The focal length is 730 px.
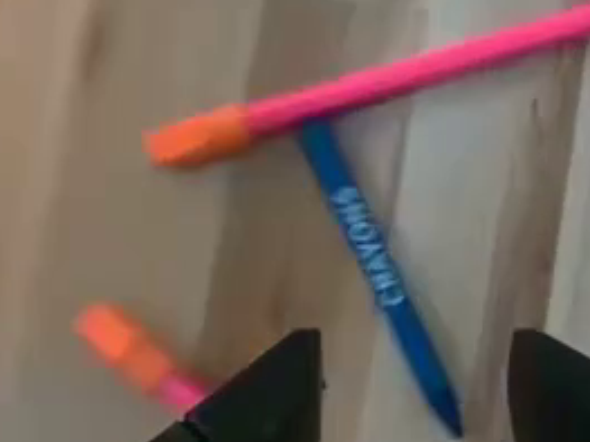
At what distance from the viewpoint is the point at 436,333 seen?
0.602 feet

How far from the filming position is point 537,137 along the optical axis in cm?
18.8

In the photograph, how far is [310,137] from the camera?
18.5 cm

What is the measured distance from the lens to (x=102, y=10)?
193mm

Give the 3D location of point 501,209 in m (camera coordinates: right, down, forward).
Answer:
(0.054, -0.003, 0.186)

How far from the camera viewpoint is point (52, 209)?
0.189 metres

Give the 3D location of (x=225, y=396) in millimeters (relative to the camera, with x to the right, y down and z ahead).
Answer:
(-8, 19, 81)

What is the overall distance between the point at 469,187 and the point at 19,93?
0.386 feet

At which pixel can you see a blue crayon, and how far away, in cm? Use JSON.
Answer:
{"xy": [378, 274], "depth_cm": 18.0}

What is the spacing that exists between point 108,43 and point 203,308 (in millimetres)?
72

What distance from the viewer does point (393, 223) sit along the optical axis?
0.186 meters

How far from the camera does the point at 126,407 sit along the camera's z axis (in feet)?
0.602

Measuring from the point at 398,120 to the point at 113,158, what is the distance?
7.3 centimetres

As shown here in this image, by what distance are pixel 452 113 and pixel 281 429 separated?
0.133 metres

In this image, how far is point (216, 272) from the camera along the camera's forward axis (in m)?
0.186
